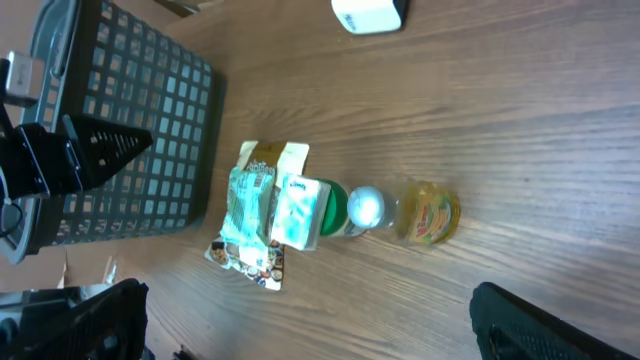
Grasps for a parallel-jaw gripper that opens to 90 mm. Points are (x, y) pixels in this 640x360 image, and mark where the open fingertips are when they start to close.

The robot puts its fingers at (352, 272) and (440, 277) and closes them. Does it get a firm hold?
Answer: No

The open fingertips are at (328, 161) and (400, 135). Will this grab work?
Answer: No

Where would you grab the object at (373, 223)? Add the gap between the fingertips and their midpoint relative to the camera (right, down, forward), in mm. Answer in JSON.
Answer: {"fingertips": [[360, 250], [416, 166]], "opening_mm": 81, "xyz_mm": [55, 25, 255]}

